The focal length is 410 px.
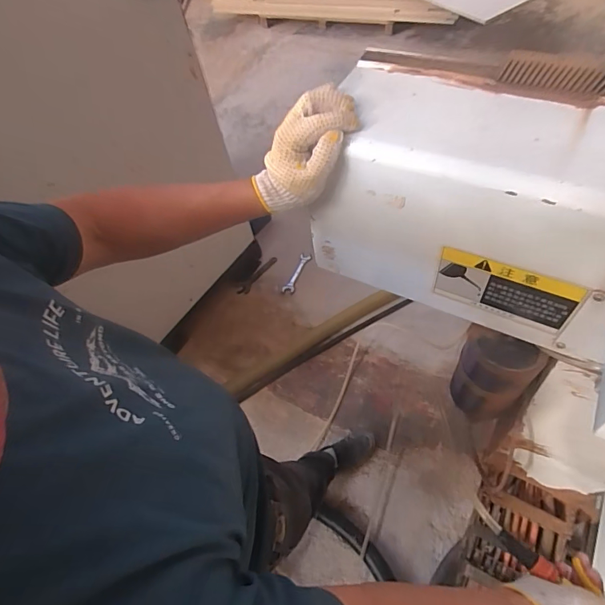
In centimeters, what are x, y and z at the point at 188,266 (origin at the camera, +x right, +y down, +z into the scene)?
(-41.6, -13.0, 150.3)

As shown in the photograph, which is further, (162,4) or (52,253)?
(162,4)

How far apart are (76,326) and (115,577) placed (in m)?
0.199

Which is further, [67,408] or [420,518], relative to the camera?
[420,518]

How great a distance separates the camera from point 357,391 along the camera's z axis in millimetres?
1572

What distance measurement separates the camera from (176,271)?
58.98 inches

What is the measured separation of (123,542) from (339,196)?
0.418m

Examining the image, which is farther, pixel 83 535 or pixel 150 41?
pixel 150 41

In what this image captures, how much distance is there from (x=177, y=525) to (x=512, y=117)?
484mm

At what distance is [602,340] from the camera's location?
0.474m

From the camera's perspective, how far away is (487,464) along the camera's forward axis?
0.796m

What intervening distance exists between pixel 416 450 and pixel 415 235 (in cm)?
113.3

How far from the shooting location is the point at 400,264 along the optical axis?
55.9 centimetres

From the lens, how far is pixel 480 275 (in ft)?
1.647

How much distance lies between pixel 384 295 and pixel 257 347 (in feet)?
1.883

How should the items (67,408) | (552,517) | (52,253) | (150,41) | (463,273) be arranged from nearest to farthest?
1. (67,408)
2. (52,253)
3. (463,273)
4. (552,517)
5. (150,41)

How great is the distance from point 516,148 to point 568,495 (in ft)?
2.046

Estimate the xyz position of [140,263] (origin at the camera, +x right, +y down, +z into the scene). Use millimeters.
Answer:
(-576, -137, 1465)

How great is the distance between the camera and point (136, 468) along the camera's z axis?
0.825 ft

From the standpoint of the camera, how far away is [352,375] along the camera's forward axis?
5.290ft

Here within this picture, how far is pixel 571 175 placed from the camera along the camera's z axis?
1.255 ft

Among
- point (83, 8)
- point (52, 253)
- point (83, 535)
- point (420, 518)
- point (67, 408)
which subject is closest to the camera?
point (83, 535)

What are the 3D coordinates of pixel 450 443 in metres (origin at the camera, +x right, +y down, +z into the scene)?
(0.509, 0.487, 1.420)
